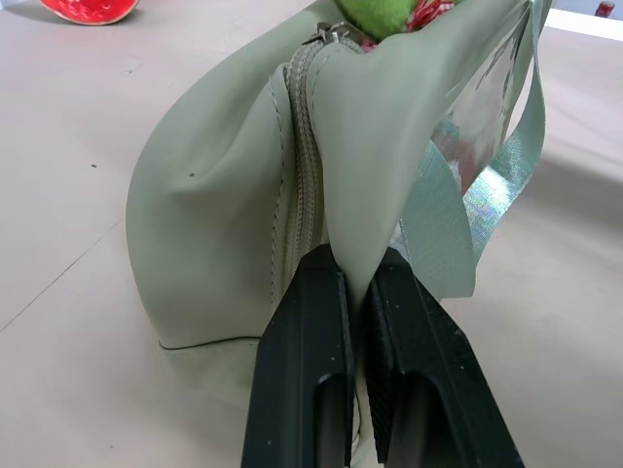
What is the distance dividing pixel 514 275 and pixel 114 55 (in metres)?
0.426

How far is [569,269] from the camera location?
0.804 feet

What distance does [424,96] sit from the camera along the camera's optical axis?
0.079 metres

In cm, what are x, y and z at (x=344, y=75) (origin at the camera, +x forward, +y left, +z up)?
(8.5, -0.7, 3.6)

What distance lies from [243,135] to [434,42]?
0.051 meters

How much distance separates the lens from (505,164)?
7.14 inches

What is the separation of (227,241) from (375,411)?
62mm

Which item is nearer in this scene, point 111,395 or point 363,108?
point 363,108

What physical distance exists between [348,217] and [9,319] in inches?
8.41

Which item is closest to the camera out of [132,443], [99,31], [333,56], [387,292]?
[387,292]

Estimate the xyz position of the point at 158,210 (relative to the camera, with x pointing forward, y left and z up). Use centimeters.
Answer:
(11.0, 4.5, 0.8)

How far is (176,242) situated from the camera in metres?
0.112

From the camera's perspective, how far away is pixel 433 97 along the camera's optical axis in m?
0.081

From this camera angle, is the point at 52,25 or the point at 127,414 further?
the point at 52,25

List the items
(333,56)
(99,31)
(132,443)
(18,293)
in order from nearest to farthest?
(333,56)
(132,443)
(18,293)
(99,31)

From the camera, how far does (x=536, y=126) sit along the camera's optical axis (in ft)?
0.619

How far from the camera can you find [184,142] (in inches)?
4.24

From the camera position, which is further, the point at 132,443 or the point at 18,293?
the point at 18,293

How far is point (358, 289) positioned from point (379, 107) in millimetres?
37

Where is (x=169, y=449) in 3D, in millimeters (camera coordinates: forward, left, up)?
(164, 63, -93)

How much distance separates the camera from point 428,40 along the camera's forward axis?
0.088 metres

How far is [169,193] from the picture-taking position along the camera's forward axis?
0.106m

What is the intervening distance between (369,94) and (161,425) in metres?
0.166
